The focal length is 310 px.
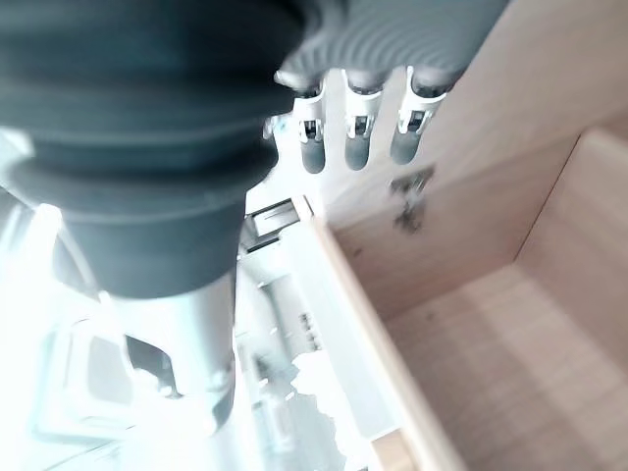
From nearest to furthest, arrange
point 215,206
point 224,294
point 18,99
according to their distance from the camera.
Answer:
point 18,99
point 215,206
point 224,294

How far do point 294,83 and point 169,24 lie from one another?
2.88 inches

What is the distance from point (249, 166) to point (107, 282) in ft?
0.152

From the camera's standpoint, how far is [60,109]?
4.9 centimetres

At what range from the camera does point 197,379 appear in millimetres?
111

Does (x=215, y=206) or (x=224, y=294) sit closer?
(x=215, y=206)

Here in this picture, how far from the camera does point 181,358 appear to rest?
102mm

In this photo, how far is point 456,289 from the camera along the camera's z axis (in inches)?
22.12

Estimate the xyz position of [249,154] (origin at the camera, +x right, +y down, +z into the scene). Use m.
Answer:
(-0.011, -0.021, 0.068)

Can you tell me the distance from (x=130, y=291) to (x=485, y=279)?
60.9cm

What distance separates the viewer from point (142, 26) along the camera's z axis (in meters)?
0.043

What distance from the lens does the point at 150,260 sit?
0.240ft

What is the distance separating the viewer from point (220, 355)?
109 mm

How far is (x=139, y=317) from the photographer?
0.089 meters

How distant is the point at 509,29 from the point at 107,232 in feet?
1.260

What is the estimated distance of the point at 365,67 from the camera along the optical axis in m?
0.077

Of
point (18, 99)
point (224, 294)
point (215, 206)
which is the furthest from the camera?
point (224, 294)

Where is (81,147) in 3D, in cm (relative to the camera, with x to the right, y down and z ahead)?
(-3.8, -1.8, 5.5)

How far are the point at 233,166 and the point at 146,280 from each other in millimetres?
37

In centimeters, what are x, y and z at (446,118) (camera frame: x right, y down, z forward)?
(15.7, -14.2, 33.1)

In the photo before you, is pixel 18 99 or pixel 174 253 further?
pixel 174 253

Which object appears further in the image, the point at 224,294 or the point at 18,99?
the point at 224,294
